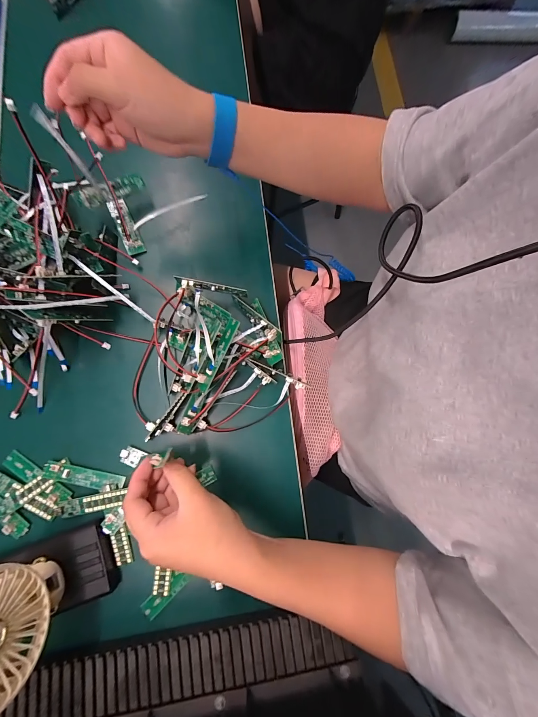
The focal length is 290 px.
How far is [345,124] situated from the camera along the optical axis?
0.941ft

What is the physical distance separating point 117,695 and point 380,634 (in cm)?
24.4

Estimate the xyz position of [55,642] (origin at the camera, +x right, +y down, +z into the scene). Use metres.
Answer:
(-0.211, 0.282, 0.284)

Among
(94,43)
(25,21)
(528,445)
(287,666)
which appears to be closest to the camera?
(528,445)

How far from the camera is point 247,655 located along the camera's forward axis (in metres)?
0.272

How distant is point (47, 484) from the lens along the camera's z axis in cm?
30.7

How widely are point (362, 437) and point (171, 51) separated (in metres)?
0.713

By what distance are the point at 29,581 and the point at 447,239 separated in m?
0.462

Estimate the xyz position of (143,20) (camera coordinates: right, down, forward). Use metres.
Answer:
(-0.206, -0.556, 0.472)

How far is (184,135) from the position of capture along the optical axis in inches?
9.63

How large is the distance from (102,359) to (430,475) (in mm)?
346

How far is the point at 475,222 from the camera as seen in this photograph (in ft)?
0.732

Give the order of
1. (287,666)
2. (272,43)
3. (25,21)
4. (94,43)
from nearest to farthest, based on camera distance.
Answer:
(94,43) < (287,666) < (25,21) < (272,43)

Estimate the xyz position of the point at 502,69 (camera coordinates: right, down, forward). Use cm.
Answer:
(118.9, -147.1, 145.8)

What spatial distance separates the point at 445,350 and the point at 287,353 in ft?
0.660

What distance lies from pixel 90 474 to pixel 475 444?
0.358m

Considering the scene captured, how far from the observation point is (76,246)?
0.307 m

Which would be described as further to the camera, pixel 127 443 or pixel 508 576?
pixel 127 443

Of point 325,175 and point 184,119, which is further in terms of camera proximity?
point 325,175

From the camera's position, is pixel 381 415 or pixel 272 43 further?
pixel 272 43

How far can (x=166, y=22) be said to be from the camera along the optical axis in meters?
0.470

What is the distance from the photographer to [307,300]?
465 millimetres

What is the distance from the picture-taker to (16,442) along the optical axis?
318 mm
